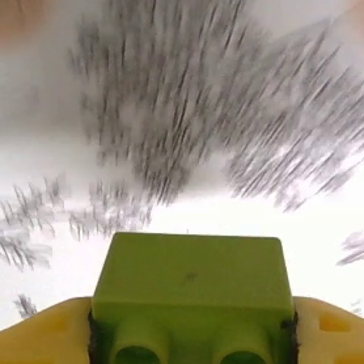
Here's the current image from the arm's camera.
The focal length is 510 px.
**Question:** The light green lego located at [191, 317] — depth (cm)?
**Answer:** 8.3

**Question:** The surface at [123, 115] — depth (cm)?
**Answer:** 12.8

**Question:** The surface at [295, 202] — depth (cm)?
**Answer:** 13.5

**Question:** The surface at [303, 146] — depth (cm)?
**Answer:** 12.9

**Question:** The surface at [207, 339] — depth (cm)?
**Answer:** 8.4

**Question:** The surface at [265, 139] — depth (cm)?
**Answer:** 12.9

